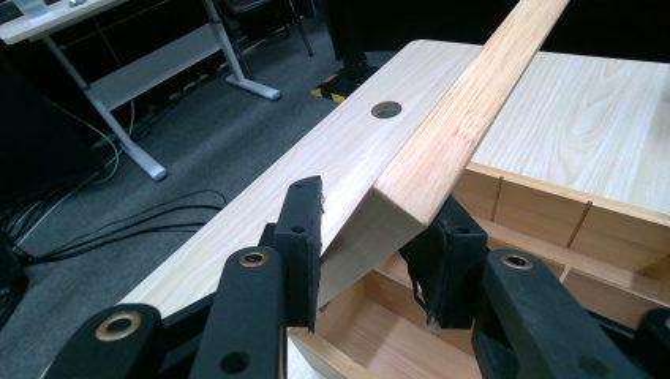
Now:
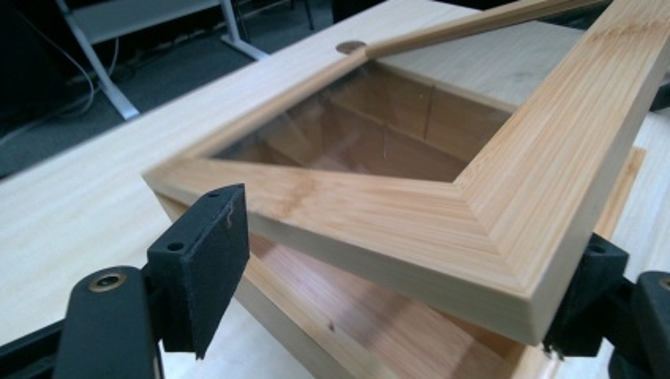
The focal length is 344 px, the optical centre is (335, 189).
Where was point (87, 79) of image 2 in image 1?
[110, 144]
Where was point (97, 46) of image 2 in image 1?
[115, 111]
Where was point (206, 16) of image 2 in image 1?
[209, 62]
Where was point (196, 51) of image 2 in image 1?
[205, 96]
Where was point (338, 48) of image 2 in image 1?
[373, 109]
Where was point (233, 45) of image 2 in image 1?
[239, 84]
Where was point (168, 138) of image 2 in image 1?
[245, 238]
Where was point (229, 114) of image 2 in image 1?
hidden
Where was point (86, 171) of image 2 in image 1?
[182, 285]
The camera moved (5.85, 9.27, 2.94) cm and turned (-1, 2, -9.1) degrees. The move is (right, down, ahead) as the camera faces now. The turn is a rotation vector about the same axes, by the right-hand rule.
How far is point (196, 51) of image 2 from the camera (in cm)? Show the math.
Match in image 1: (205, 96)
Lens distortion: small
Corrected for the turn = (205, 96) rotated by (1, -2, 9.1) degrees = (208, 68)
Disparity in y = 68 - 51 = 17 px
Pixels from centre = 68 - 189 = -121 px
Depth = (focal length · move down - pixels from centre · move ahead) / disparity = (344 · 9.27 - (-121) · 2.94) / 17 = (3188.88 - (-355.74)) / 17 = 3544.62 / 17 = 208.5 cm
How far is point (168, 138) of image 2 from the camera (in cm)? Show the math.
Match in image 1: (245, 238)
Lens distortion: small
Corrected for the turn = (245, 238) rotated by (1, -2, 9.1) degrees = (226, 216)
Disparity in y = 216 - 138 = 78 px
Pixels from centre = 216 - 189 = 27 px
Depth = (focal length · move down - pixels from centre · move ahead) / disparity = (344 · 9.27 - 27 · 2.94) / 78 = (3188.88 - 79.38) / 78 = 3109.5 / 78 = 39.9 cm
